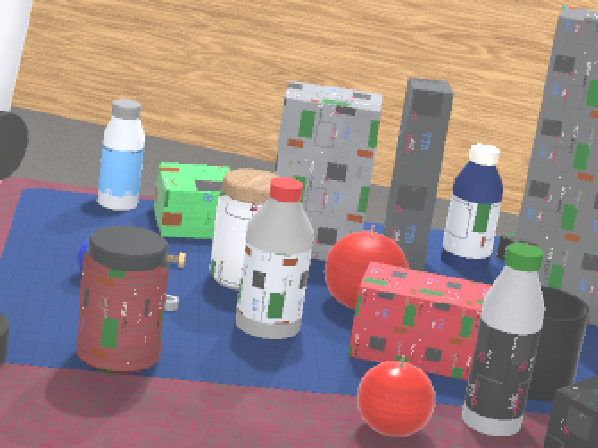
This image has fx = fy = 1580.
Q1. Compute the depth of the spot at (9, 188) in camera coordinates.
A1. 5.7 feet

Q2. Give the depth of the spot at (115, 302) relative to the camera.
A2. 4.3 feet

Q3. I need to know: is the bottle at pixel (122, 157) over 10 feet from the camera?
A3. no

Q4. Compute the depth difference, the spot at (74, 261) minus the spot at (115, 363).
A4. 0.7 feet

